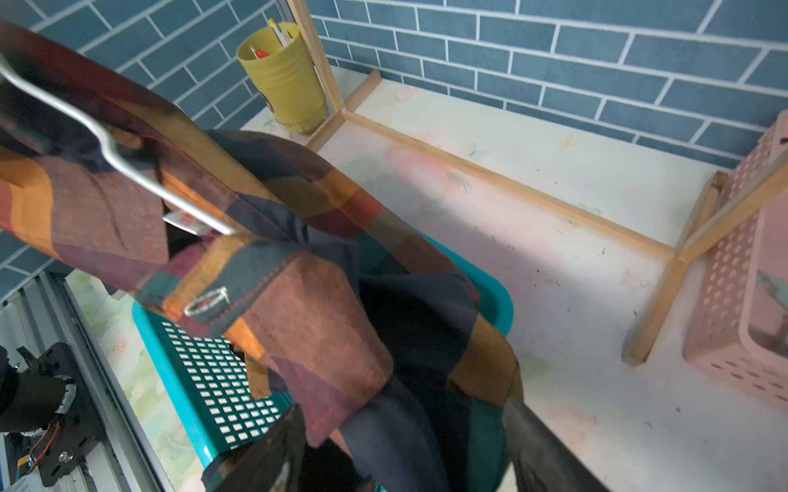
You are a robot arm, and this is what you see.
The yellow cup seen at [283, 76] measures 10 centimetres across.
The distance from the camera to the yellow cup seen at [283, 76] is 47 centimetres.
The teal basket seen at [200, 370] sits 29 centimetres from the camera.
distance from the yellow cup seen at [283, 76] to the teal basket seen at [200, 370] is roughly 44 centimetres
